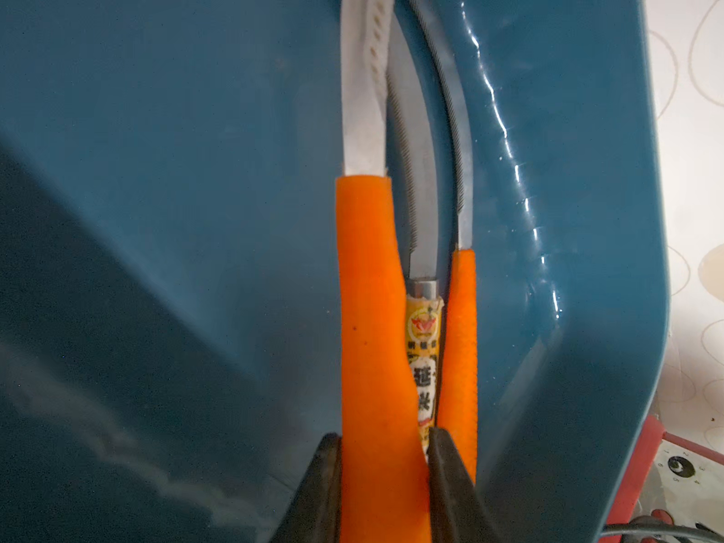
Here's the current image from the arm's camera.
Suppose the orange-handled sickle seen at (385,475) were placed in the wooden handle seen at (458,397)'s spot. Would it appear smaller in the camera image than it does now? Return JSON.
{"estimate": "yes"}
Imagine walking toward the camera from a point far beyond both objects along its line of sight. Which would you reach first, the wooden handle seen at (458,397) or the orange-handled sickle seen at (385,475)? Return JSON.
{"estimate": "the wooden handle"}
